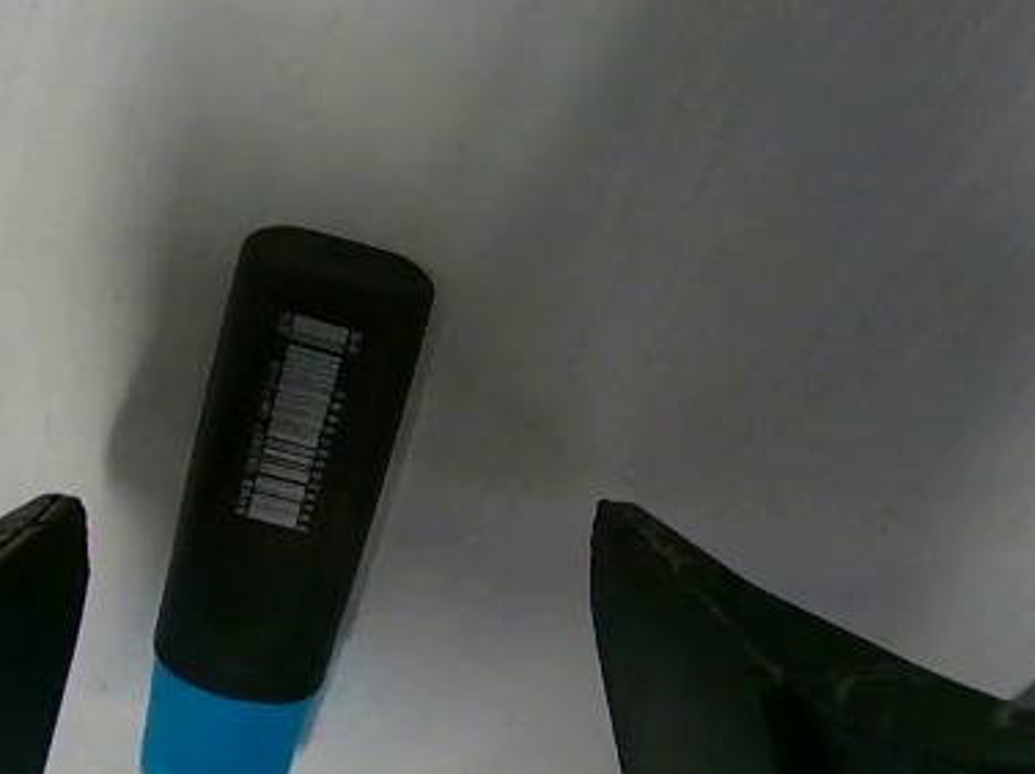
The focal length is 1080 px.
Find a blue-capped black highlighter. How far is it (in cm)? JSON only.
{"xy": [328, 317], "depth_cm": 13.0}
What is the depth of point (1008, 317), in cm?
13.3
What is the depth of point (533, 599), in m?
0.170
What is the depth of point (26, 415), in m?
0.158
